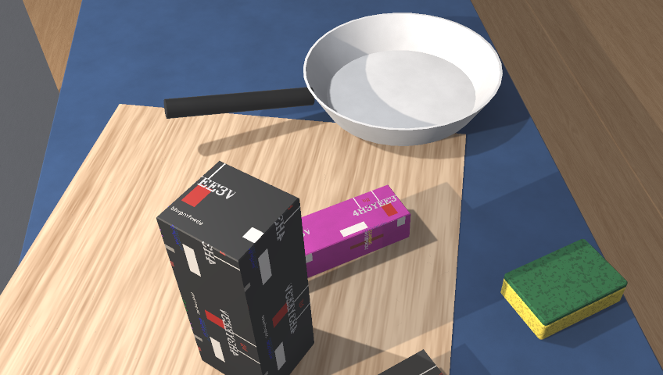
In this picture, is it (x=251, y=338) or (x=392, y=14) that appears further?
(x=392, y=14)

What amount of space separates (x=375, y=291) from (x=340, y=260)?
4.7 centimetres

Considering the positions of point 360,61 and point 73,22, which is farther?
point 73,22

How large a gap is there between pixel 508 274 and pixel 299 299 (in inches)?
8.03

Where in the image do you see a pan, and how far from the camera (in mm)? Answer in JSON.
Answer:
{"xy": [381, 80], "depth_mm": 896}

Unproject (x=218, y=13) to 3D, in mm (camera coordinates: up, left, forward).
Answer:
(258, 167, 1034)

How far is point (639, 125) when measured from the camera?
2.04 metres

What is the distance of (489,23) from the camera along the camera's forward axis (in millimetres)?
2453

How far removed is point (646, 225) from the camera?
5.814ft

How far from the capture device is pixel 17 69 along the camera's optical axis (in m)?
1.49

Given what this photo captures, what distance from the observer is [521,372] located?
603mm

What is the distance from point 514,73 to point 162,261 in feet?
5.81

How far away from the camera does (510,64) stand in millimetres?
2276

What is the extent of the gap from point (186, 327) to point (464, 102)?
434mm

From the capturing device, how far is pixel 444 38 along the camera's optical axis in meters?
0.92

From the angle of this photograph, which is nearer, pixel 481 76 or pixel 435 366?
pixel 435 366

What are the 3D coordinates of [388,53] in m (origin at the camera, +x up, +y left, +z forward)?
(0.180, -0.076, 0.936)

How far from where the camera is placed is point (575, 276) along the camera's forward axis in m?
0.64
